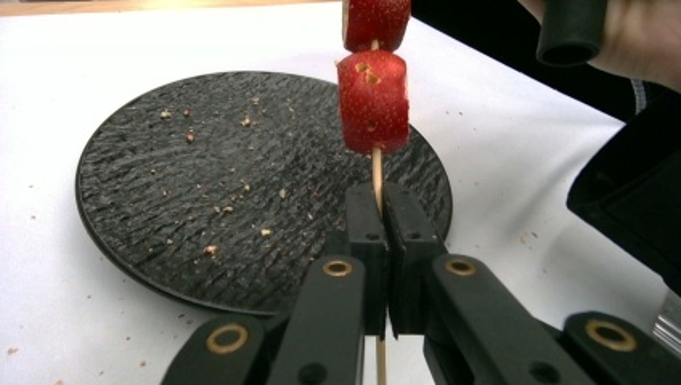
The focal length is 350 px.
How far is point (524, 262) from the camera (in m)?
0.214
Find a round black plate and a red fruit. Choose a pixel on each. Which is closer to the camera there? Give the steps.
Round black plate: pixel (240, 188), depth ≈ 20.0 cm
Red fruit: pixel (371, 69), depth ≈ 9.2 cm
Depths: 9.2 < 20.0
Closer to the camera: red fruit
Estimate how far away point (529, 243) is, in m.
0.228
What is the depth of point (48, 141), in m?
0.211
